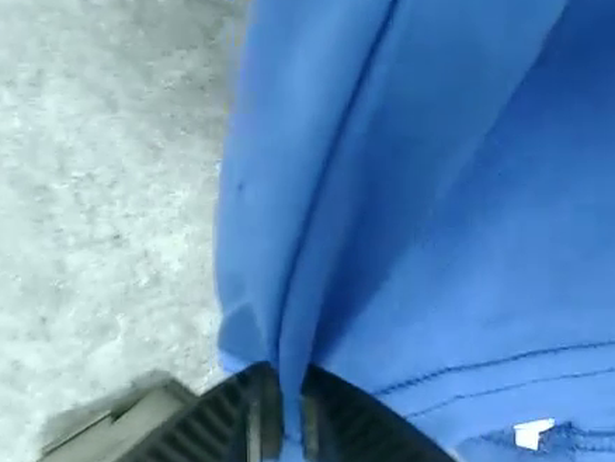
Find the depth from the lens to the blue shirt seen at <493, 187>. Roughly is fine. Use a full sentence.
From the lens, the blue shirt seen at <493, 187> is about 6 inches away.
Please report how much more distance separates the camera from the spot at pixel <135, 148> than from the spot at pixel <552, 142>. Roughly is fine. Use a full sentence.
Relative to the spot at pixel <552, 142>, the spot at pixel <135, 148> is further back by 2 inches.
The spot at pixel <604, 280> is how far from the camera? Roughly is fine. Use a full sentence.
The range from the camera to the spot at pixel <604, 280> is 6 inches.
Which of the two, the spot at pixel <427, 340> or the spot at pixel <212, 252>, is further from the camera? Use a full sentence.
Of the spot at pixel <427, 340> and the spot at pixel <212, 252>, the more distant from the viewpoint is the spot at pixel <212, 252>.
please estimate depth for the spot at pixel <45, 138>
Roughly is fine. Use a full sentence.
The scene depth at the spot at pixel <45, 138> is 8 inches.
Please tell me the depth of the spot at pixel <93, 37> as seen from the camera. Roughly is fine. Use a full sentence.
In camera coordinates, the spot at pixel <93, 37> has a depth of 8 inches.
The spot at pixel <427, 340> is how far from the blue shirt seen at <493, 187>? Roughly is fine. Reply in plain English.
Straight-line distance, the blue shirt seen at <493, 187> to the spot at pixel <427, 340>: 2 inches.
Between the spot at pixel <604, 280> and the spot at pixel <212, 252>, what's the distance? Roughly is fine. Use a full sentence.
Measured point to point, the spot at pixel <604, 280> and the spot at pixel <212, 252> are 5 inches apart.
